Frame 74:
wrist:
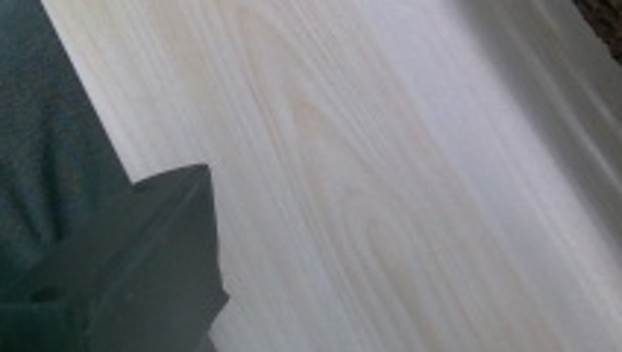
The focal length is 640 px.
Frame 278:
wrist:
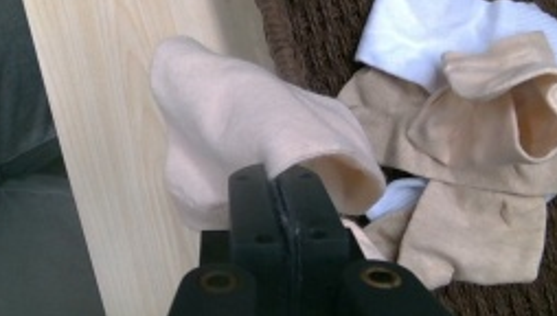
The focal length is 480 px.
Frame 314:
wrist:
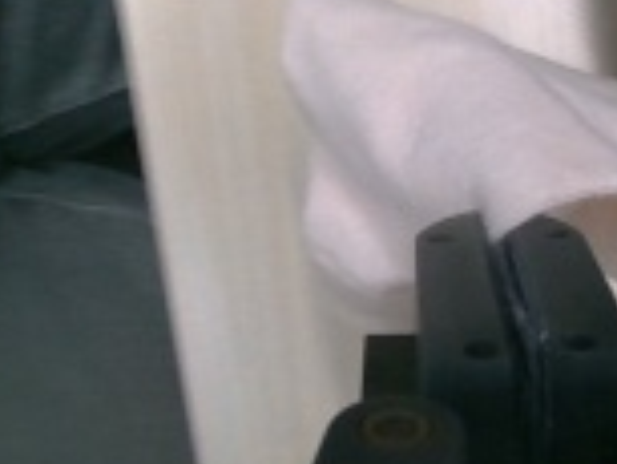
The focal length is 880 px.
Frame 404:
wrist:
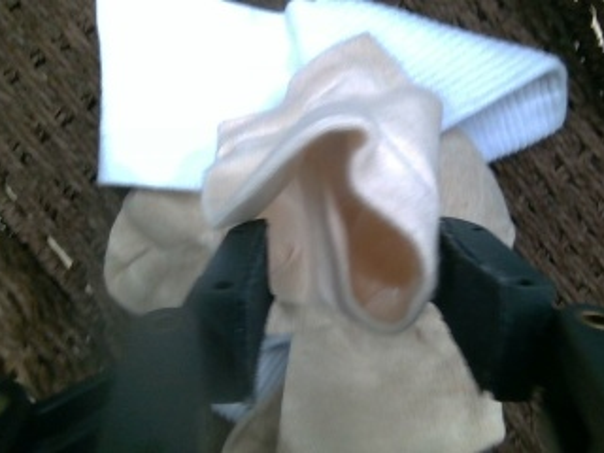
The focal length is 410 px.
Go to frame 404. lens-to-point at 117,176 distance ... 15.8 cm
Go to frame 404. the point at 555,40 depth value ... 17.8 cm
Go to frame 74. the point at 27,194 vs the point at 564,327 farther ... The point at 27,194
